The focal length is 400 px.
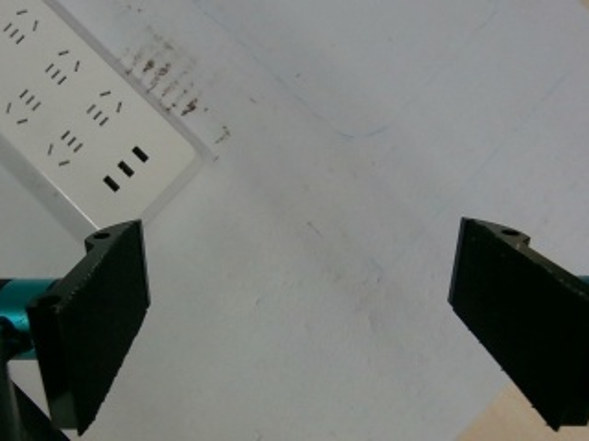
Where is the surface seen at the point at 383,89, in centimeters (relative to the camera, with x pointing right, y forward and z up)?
(6.6, 30.5, 9.8)

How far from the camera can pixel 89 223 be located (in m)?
0.283

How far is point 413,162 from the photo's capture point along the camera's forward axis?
0.996ft

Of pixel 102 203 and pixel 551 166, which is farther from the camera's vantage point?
pixel 551 166

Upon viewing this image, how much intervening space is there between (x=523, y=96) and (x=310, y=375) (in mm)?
260

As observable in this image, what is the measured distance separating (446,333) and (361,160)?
5.47 inches

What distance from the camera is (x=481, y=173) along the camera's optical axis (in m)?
0.307

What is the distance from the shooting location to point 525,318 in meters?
0.082

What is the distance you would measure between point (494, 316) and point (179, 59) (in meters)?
0.279

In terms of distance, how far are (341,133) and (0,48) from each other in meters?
0.246

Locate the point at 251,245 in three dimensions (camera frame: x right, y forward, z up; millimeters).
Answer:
(-32, 291, -18)

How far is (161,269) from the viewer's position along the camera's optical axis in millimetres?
286

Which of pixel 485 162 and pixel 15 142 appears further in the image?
pixel 485 162

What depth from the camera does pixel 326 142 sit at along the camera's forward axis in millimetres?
299

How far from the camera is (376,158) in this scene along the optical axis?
30.2 centimetres

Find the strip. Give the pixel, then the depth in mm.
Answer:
(52, 101), 257 mm

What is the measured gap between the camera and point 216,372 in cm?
28.5

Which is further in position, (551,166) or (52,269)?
(551,166)
